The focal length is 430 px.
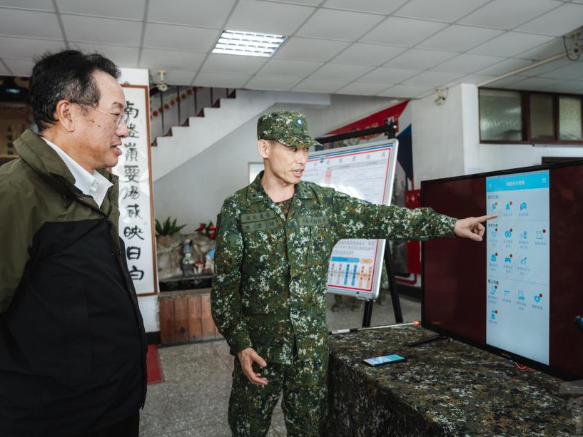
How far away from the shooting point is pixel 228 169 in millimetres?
7682

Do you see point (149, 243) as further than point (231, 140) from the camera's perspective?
No

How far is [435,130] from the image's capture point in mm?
5293

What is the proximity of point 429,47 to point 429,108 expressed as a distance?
5.61 feet

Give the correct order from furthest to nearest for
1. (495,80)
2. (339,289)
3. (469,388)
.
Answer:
(495,80) > (339,289) > (469,388)

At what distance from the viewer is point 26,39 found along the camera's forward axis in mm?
3286

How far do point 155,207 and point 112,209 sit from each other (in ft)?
21.1

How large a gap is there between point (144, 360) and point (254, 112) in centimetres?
547

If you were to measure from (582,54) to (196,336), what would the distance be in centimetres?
452

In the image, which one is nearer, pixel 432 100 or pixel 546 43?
pixel 546 43

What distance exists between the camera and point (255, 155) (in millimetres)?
7835

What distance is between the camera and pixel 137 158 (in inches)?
161

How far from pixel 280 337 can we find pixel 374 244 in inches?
30.5

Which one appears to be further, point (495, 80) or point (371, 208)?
point (495, 80)

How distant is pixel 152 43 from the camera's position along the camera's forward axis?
346 cm

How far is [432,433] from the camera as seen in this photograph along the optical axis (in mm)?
819

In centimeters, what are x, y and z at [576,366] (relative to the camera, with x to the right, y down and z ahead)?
(59, 30, 86)

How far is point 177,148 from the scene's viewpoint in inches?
237

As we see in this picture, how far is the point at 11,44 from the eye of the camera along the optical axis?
3362 mm

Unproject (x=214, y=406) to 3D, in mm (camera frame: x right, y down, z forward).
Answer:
(-473, 1160, 2630)

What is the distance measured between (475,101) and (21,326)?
5082 millimetres

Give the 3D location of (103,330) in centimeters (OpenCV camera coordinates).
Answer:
(-46, 27, 105)

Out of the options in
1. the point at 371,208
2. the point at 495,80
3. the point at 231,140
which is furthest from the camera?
the point at 231,140
